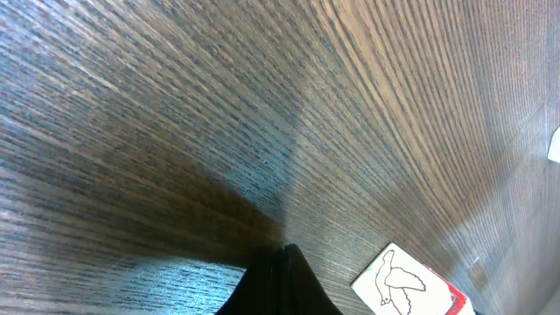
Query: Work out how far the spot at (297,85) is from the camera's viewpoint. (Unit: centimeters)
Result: 7.8 centimeters
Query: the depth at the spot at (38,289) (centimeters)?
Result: 6.3 centimeters
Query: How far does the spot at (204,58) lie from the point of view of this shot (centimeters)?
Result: 6.3 centimeters
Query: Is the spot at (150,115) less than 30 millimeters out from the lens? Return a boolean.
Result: false
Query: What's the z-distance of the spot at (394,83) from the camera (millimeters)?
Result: 97 millimeters
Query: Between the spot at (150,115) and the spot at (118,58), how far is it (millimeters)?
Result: 13 millimeters
